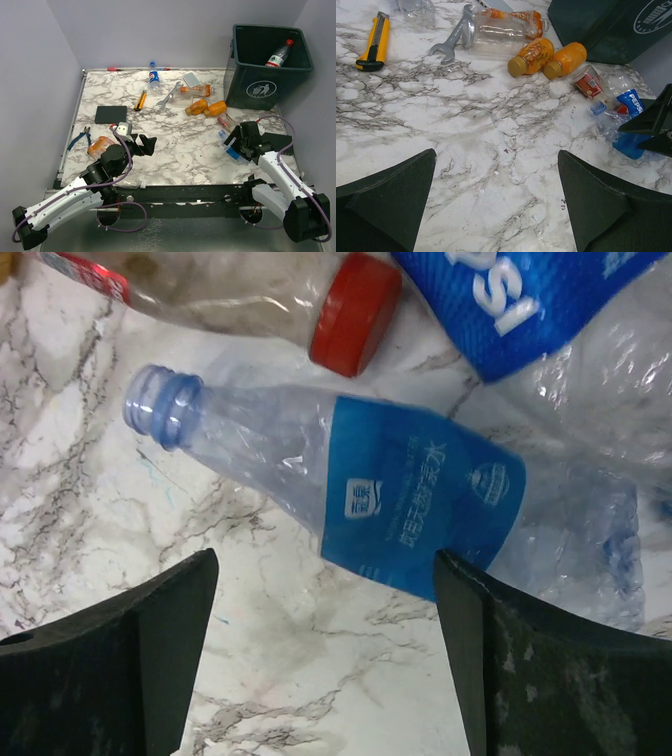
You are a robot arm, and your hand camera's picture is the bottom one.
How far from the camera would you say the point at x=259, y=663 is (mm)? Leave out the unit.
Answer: 241
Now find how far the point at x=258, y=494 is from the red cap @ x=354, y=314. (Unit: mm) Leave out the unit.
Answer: 103
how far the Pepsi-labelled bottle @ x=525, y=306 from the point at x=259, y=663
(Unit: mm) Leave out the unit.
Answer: 220
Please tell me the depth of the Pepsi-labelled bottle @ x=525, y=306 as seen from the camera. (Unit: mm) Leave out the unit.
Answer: 112
